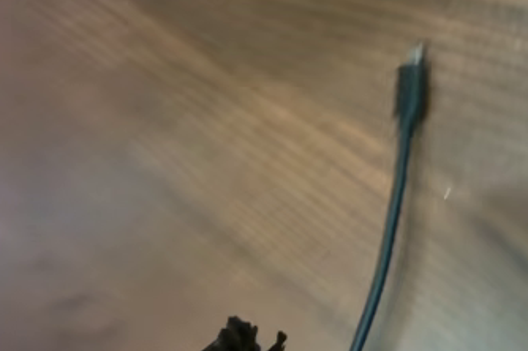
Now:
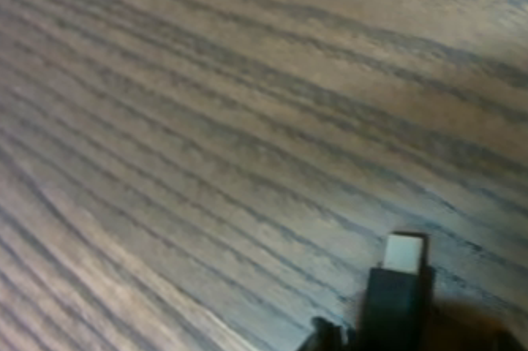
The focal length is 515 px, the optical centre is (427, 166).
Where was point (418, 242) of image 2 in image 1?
[424, 49]
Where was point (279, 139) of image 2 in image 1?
[350, 13]
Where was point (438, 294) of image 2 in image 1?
[441, 79]
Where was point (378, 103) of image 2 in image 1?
out of view
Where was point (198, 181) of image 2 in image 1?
[312, 45]
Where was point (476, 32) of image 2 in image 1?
out of view
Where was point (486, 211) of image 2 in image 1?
[460, 29]
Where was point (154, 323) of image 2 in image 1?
[300, 125]
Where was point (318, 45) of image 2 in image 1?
out of view
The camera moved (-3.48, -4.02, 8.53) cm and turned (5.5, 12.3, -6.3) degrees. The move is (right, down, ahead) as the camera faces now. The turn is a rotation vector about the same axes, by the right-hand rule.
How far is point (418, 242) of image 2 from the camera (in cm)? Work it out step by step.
Match in image 1: (424, 49)
Lens distortion: small
Corrected for the turn = (424, 49) rotated by (-5.5, -12.3, 6.3) degrees = (323, 92)
Shift in y = 92 - 242 = -150 px
Pixels from centre = 92 - 166 = -74 px
Depth = (focal length * move down - pixels from centre * move ahead) / shift = (515 * (-4.02) - (-74) * 8.53) / (-150) = (-2070.3 - (-631.22)) / (-150) = -1439.08 / (-150) = 9.6 cm
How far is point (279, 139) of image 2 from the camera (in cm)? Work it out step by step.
Match in image 1: (350, 13)
Lens distortion: small
Corrected for the turn = (350, 13) rotated by (-5.5, -12.3, 6.3) degrees = (251, 45)
Shift in y = 45 - 139 = -94 px
Pixels from centre = 45 - 166 = -121 px
Depth = (focal length * move down - pixels from centre * move ahead) / shift = (515 * (-4.02) - (-121) * 8.53) / (-94) = (-2070.3 - (-1032.13)) / (-94) = -1038.17 / (-94) = 11.0 cm
